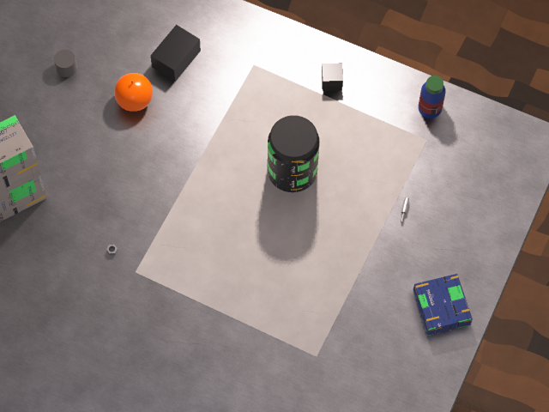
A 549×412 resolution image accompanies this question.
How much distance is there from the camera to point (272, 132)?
9.285ft

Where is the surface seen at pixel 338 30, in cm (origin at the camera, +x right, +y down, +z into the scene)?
(15.2, -41.8, 405.1)

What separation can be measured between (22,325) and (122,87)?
45.1 cm

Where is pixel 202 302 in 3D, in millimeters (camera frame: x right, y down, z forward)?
(-121, 162, 2847)

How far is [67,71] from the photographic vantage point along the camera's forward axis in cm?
300.6

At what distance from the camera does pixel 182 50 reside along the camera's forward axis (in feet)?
9.841

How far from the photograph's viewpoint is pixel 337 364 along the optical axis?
280.4cm

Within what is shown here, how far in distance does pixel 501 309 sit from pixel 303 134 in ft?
3.579

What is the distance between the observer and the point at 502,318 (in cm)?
374.9

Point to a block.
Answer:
[175,52]

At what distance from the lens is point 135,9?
3.082 metres

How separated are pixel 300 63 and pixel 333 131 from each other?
0.149m

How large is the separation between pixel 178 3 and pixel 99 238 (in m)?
0.482

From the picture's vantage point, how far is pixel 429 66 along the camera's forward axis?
13.163 feet

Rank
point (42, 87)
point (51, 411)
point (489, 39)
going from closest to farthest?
point (51, 411), point (42, 87), point (489, 39)

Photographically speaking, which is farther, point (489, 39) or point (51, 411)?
point (489, 39)

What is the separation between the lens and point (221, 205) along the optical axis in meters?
2.921

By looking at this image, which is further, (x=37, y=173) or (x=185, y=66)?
(x=185, y=66)
